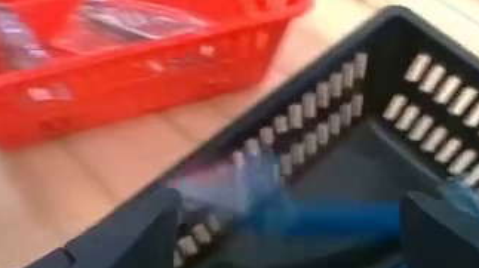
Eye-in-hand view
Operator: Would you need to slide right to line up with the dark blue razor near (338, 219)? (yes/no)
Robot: Yes.
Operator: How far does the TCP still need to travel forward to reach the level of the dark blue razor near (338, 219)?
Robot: Approximately 0.062m.
